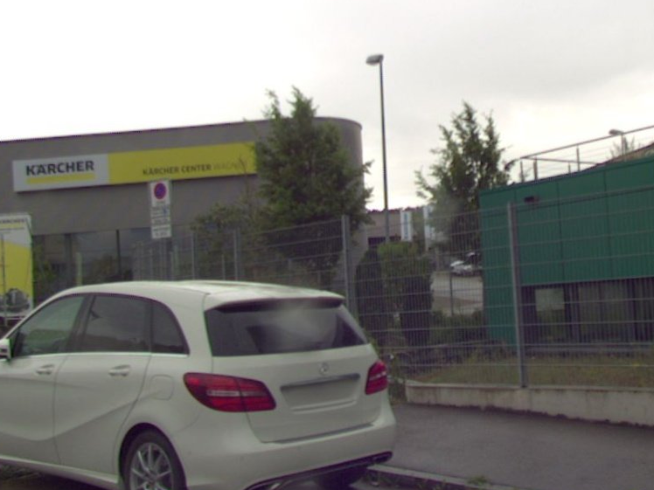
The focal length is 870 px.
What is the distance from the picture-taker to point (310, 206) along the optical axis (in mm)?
20096

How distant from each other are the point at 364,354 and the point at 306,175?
15.1 m

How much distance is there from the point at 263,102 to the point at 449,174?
20.9ft

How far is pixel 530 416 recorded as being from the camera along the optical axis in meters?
8.56

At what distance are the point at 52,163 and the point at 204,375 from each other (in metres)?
40.5

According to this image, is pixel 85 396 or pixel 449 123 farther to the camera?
pixel 449 123

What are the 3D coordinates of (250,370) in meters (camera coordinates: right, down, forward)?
(-0.45, 0.74, 5.27)

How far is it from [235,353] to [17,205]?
40917mm

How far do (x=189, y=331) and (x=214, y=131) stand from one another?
123 ft

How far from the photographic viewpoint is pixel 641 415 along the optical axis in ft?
25.3

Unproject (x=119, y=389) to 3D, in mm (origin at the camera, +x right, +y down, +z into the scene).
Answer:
(-1324, 903, 5672)

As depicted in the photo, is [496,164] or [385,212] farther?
[385,212]

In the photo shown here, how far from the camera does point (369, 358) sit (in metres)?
6.08

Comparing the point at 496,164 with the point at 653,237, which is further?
the point at 496,164

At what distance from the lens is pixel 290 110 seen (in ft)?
68.5

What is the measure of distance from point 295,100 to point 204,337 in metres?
16.1

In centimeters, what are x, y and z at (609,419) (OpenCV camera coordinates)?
(263, 157, 792)

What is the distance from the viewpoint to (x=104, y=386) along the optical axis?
19.1 ft

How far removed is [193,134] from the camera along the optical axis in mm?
42471

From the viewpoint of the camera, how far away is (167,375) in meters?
5.44

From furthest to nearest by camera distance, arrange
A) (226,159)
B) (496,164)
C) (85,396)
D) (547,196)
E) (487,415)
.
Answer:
1. (226,159)
2. (496,164)
3. (547,196)
4. (487,415)
5. (85,396)

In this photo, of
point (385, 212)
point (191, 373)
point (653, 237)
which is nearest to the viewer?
point (191, 373)

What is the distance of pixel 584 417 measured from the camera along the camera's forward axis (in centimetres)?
812
